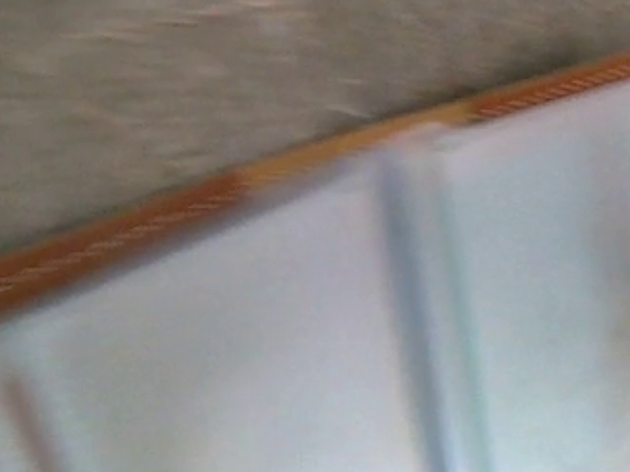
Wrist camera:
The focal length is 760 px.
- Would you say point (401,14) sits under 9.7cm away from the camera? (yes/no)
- No.
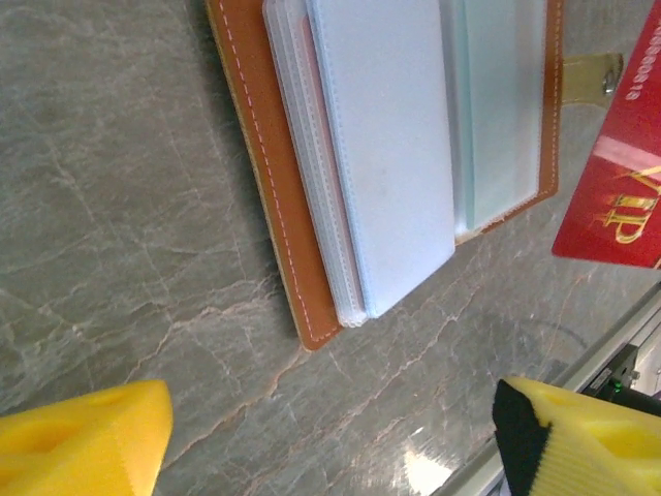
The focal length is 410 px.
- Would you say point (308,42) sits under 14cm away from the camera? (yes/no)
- Yes.
